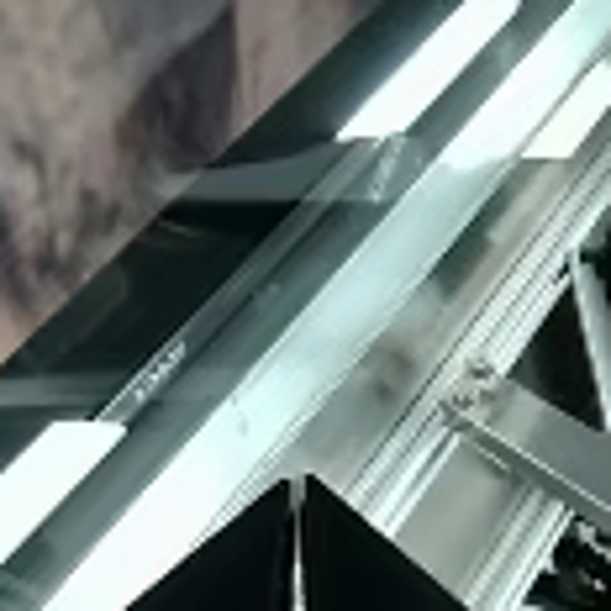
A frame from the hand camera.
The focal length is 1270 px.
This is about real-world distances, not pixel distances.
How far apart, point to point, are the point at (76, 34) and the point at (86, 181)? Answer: The 3D distance between the point at (76, 34) and the point at (86, 181) comes to 4.7 cm.
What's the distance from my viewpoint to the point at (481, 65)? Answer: Measured from the camera, the point at (481, 65) is 59.3 cm away.
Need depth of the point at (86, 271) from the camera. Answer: Relative to the camera, the point at (86, 271) sits at a depth of 42.2 cm.
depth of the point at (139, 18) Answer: The point at (139, 18) sits 42.0 cm from the camera.
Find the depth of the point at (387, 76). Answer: The camera is separated from the point at (387, 76) by 54.5 cm.
